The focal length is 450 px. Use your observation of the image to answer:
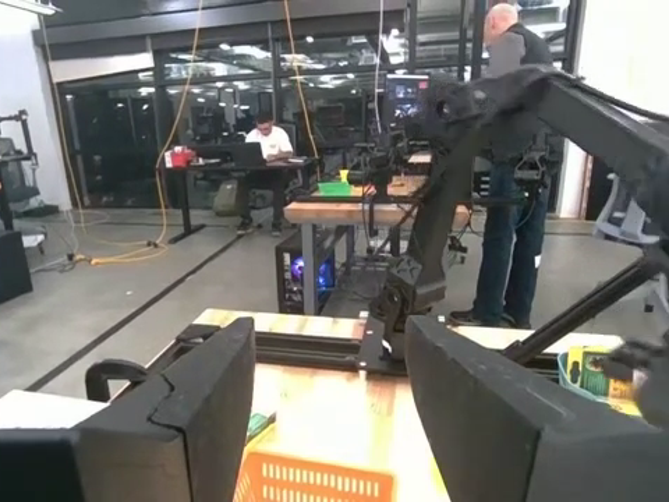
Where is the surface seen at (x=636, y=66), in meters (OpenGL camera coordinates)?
(2.484, 1.528, -3.950)

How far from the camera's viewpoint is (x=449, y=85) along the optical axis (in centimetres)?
52.4

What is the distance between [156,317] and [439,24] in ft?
11.520

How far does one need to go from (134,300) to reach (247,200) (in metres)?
1.972

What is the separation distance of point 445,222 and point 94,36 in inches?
211.22

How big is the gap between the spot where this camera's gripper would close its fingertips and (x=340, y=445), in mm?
497

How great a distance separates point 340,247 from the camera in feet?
10.831

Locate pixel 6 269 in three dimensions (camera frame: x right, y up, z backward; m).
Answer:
(-2.520, -0.145, -3.226)

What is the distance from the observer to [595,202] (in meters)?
4.376

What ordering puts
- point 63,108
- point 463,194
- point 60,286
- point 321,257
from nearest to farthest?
point 463,194
point 321,257
point 60,286
point 63,108

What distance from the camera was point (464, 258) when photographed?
3636mm

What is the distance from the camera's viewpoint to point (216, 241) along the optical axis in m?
4.633

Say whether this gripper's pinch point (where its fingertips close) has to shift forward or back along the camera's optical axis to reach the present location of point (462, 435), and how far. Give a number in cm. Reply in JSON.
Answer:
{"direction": "back", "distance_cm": 3.0}

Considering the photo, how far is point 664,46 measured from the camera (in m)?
3.845

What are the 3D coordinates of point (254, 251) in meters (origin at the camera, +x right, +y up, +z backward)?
(-0.778, -0.008, -4.294)

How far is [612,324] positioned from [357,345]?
2.335 metres

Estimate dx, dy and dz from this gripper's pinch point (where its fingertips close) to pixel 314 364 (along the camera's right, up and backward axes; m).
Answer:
(-0.034, -0.164, -0.620)

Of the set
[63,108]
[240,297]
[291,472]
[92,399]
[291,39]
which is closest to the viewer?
[291,472]

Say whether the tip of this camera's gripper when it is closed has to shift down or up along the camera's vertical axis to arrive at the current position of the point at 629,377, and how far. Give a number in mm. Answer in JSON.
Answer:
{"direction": "down", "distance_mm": 104}

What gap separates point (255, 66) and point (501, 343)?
14.571ft

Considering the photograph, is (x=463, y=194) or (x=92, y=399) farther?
(x=92, y=399)

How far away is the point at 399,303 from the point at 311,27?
4410 millimetres

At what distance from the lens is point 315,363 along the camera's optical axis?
729 millimetres

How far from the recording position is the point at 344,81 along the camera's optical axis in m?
4.508

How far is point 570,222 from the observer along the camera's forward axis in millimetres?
4619

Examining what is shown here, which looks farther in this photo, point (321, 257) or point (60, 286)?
point (60, 286)

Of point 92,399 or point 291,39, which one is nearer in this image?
point 92,399
